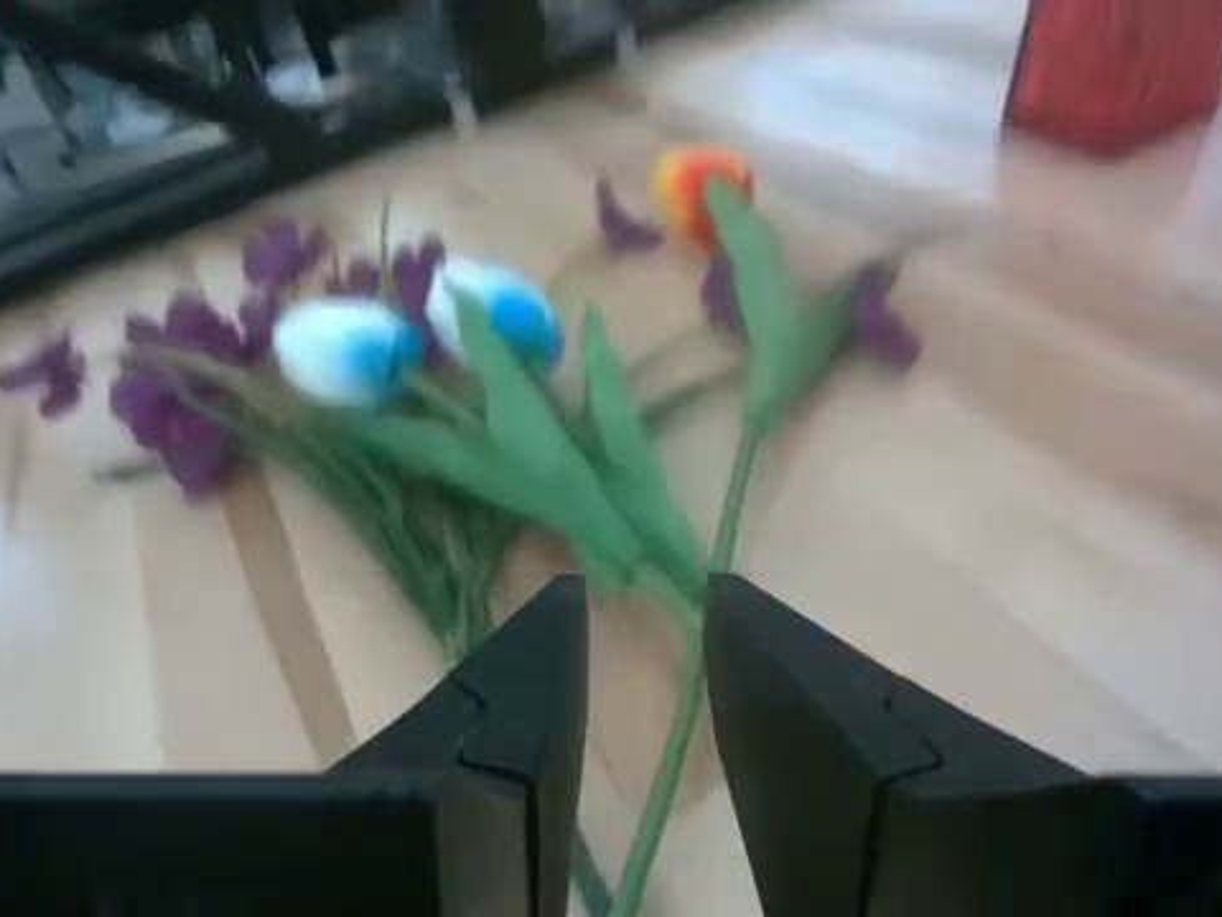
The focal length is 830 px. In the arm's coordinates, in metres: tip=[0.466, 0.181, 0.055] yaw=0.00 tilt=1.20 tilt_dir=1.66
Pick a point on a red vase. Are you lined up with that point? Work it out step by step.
Red vase: at (1121, 59)
Spot straight below the gripper: (701, 828)
Gap right in the picture ≈ 0.173 m
Gap up in the picture ≈ 0.231 m
Picture right, in the arm's axes = (cos(yaw), sin(yaw)) = (cos(0.00), sin(0.00)) = (1.000, 0.000)
Picture up, in the arm's axes = (-sin(yaw), cos(yaw)) = (0.000, 1.000)
Move = gap right * picture right + gap up * picture up = 0.173 * (1.000, 0.000) + 0.231 * (0.000, 1.000) = (0.173, 0.231) m
New position = tip + move = (0.466, 0.181) + (0.173, 0.231) = (0.639, 0.412) m
Distance to move = sqrt(0.173^2 + 0.231^2) = 0.289 m
Lined up (within 0.02 m)? 0.289 >= 0.02, so no
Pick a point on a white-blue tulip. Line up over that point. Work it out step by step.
White-blue tulip: at (347, 345)
Spot straight below the gripper: (701, 828)
Gap right in the picture ≈ -0.084 m
Gap up in the picture ≈ 0.132 m
Picture right, in the arm's axes = (cos(yaw), sin(yaw)) = (cos(0.00), sin(0.00)) = (1.000, 0.000)
Picture up, in the arm's axes = (-sin(yaw), cos(yaw)) = (0.000, 1.000)
Move = gap right * picture right + gap up * picture up = -0.084 * (1.000, 0.000) + 0.132 * (0.000, 1.000) = (-0.084, 0.132) m
New position = tip + move = (0.466, 0.181) + (-0.084, 0.132) = (0.382, 0.313) m
Distance to move = sqrt((-0.084)^2 + 0.132^2) = 0.156 m
Already lined up (within 0.02 m)? 0.156 >= 0.02, so no
